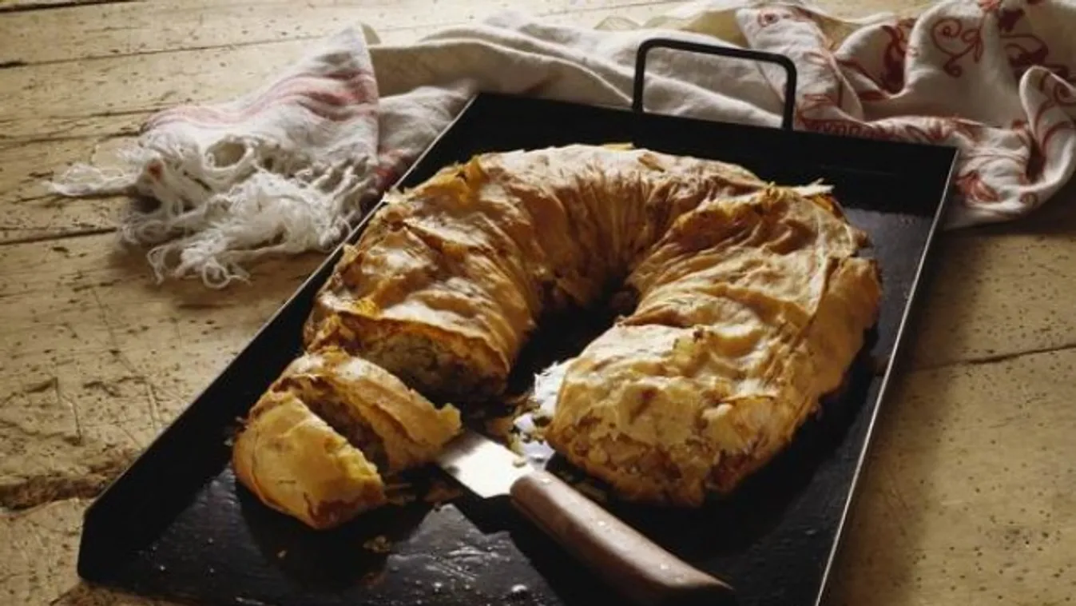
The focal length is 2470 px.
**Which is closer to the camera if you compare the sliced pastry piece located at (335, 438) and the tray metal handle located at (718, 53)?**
The sliced pastry piece sits closer.

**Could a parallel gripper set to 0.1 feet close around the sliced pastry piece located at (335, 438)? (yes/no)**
no

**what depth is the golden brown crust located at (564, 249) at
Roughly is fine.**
The depth is 4 feet.

